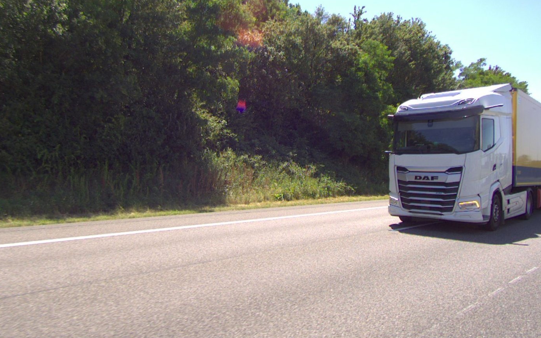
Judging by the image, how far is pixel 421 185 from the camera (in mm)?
11085

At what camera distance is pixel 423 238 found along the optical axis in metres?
9.07

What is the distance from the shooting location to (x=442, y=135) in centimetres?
1306

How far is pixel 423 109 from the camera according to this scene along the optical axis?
37.0 feet

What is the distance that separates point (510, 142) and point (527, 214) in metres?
3.55

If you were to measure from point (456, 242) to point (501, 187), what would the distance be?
11.8 feet

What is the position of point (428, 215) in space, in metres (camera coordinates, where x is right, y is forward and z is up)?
(4.64, 10.87, -1.22)

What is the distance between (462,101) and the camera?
1060 cm

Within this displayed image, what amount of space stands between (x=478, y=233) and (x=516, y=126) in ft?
13.9

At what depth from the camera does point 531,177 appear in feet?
43.4

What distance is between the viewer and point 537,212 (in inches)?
604

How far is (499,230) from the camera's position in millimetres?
10633

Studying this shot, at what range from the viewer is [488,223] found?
35.7 feet

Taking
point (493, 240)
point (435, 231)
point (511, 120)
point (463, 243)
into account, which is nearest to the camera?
point (463, 243)

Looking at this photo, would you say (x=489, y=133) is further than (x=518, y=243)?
Yes

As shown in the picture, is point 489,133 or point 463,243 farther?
point 489,133

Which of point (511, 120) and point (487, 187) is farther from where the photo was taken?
point (511, 120)

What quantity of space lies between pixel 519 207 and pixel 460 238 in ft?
15.0

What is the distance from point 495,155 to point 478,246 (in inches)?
139

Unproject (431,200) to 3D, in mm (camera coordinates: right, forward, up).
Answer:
(4688, 10792, -804)

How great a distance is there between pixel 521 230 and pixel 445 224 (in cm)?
172

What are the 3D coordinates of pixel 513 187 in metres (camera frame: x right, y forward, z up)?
(7.47, 11.93, -0.53)

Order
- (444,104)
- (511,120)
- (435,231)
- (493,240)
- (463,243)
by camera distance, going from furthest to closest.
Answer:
(511,120) → (444,104) → (435,231) → (493,240) → (463,243)
